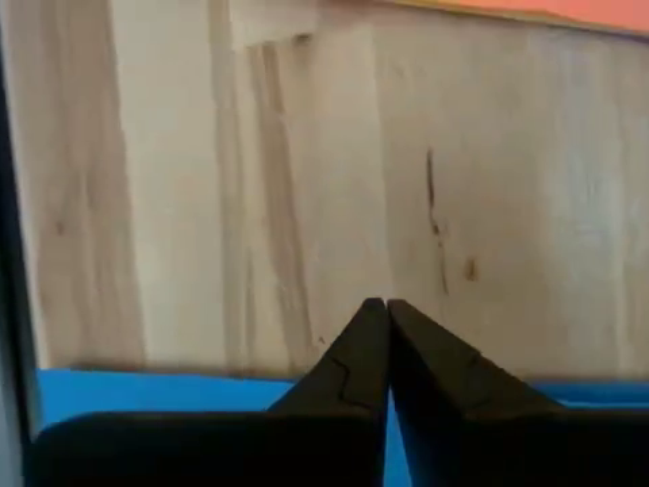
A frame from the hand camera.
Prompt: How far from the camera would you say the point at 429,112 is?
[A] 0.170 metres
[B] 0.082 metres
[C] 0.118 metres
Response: C

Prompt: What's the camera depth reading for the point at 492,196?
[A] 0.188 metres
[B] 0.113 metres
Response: B

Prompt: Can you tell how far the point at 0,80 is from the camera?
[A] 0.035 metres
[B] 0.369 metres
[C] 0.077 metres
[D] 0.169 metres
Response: D

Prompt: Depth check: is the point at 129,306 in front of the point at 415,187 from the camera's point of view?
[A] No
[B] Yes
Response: A

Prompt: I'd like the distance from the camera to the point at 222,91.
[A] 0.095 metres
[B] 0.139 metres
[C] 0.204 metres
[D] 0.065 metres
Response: B

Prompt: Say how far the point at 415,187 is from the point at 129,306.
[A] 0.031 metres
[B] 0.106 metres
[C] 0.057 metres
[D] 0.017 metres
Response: B

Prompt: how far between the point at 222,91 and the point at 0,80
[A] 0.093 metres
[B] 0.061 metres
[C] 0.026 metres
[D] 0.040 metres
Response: A

